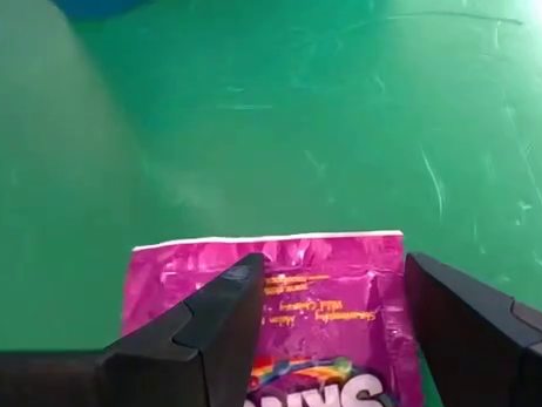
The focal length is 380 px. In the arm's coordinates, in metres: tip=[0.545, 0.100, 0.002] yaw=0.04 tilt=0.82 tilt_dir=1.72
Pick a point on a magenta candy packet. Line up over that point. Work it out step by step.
Magenta candy packet: at (327, 258)
Going straight down, the gripper lands at: (343, 274)
Gap right in the image ≈ -0.004 m
Gap up in the image ≈ 0.004 m
Image right, in the arm's axes = (cos(yaw), sin(yaw)) = (cos(0.04), sin(0.04)) = (0.999, 0.040)
Image up, in the arm's axes = (-sin(yaw), cos(yaw)) = (-0.040, 0.999)
Move = gap right × image right + gap up × image up = -0.004 × (0.999, 0.040) + 0.004 × (-0.040, 0.999) = (-0.004, 0.004) m
New position = tip + move = (0.545, 0.100) + (-0.004, 0.004) = (0.541, 0.104) m
Length of the move = √((-0.004)² + 0.004²) = 0.006 m
Lined up to begin with (within 0.02 m)? 0.006 < 0.02, so yes
